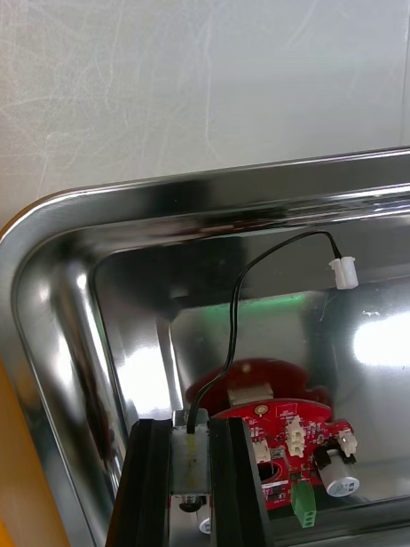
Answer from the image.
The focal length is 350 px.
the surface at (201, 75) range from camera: 12.0 cm
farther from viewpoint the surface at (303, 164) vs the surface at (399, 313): the surface at (399, 313)
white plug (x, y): (343, 272)
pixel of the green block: (303, 504)
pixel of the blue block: no blue block in view
